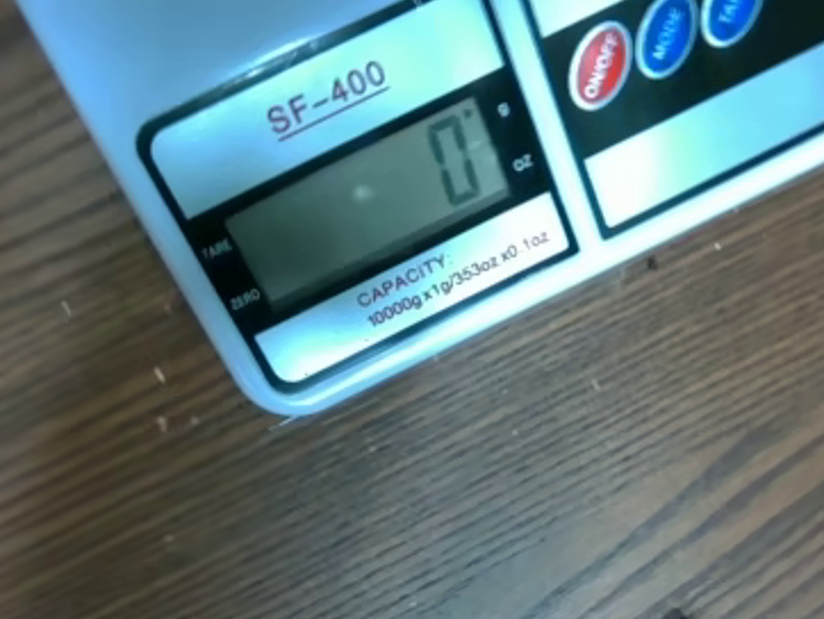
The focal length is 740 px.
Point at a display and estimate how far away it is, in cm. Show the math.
Pixel: (422, 178)
Opposite edges: (249, 266), (493, 144)
Apparent size = √((493 - 249)² + (266 - 144)²) = 273 px
Real size ≈ 5.2 cm
Depth = focal length × real size / apparent size = 740 × 5.2 / 273 = 14.1 cm
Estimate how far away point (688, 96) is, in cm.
14.5
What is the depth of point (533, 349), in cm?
17.1
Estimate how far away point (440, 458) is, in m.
0.173
